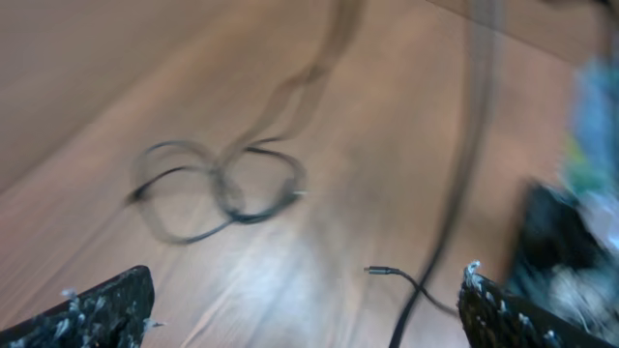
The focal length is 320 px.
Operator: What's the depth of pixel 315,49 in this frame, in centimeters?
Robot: 70.4
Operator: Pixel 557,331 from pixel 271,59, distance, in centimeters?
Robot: 68.9
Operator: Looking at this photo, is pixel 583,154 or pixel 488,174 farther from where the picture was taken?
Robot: pixel 583,154
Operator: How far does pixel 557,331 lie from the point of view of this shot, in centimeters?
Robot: 6.2
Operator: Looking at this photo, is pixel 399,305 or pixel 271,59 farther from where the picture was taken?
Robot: pixel 271,59
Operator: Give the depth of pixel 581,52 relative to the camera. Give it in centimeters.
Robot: 73.3
